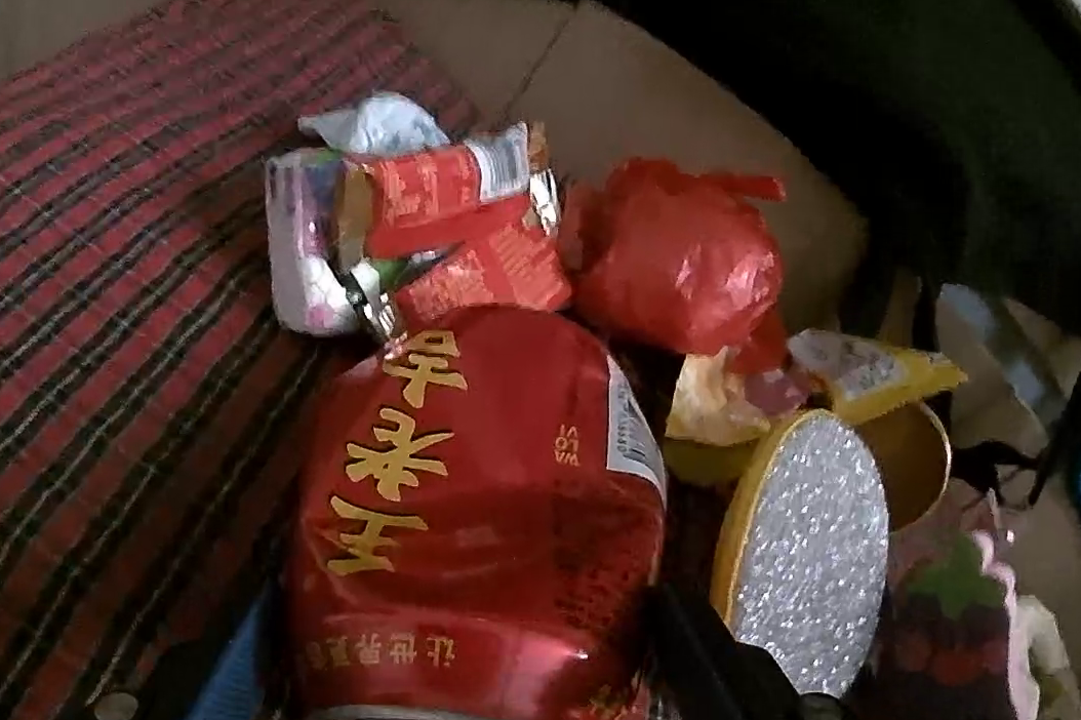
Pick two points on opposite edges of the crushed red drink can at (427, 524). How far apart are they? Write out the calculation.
True size ≈ 6.9 cm
Endpoints: (298, 495), (655, 575)
Apparent size = √((655 − 298)² + (575 − 495)²) = 366 px
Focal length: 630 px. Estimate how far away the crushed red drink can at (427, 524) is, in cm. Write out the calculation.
Depth = focal length × true size / apparent size = 630 × 6.9 / 366 = 11.9 cm
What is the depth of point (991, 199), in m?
0.226
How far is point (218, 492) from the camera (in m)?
0.142
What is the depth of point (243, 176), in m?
0.210
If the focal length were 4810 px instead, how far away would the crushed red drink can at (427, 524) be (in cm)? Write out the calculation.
Depth = focal length × true size / apparent size = 4810 × 6.9 / 366 = 90.7 cm
